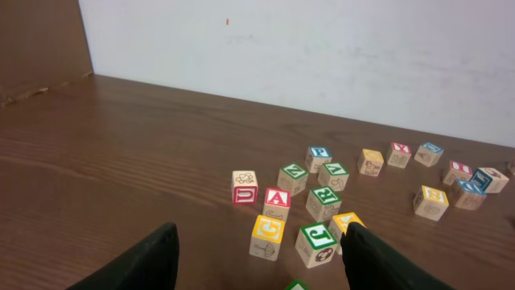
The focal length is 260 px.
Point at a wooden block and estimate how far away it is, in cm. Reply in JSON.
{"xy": [430, 201], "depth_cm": 33.8}
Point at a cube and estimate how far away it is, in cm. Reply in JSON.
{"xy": [333, 176], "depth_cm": 35.8}
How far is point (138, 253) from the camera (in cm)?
7.2
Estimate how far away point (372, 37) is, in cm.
51.5
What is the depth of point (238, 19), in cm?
54.4
